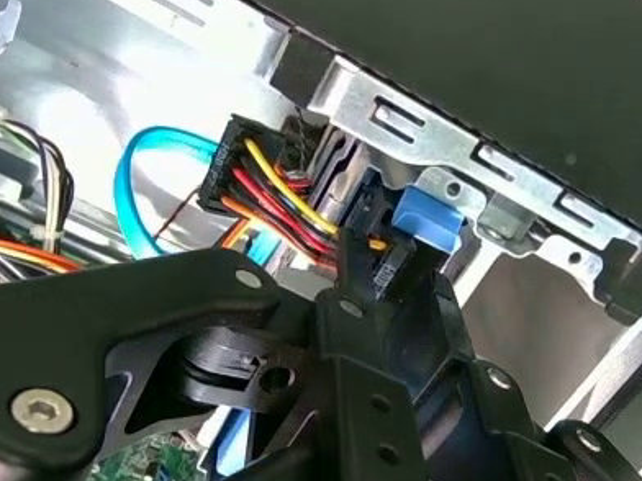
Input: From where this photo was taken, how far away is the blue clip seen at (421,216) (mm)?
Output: 150 mm.
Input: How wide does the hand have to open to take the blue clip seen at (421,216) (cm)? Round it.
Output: Looks like 1 cm.
